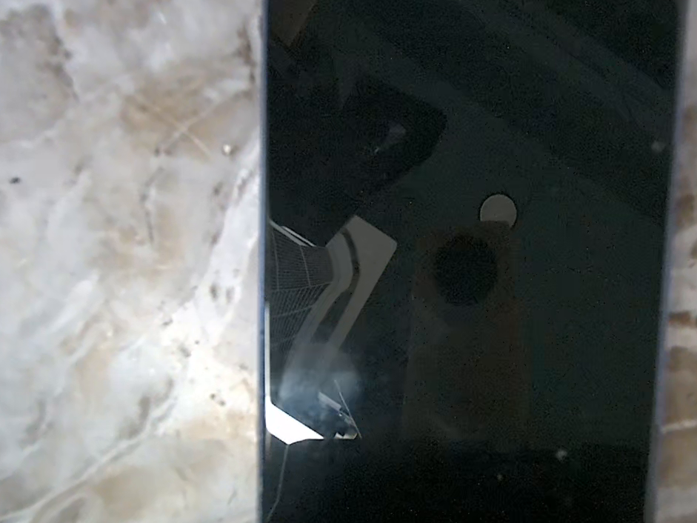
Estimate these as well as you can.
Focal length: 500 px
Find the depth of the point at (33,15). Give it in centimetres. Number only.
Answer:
11.8
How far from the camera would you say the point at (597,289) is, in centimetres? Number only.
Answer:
8.0
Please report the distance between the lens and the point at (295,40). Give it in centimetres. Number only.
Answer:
9.4
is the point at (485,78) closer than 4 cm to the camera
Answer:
No.
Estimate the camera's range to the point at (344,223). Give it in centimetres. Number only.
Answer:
9.1
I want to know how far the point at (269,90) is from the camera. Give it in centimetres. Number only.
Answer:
9.5
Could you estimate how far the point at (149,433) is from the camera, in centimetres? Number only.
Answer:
10.9
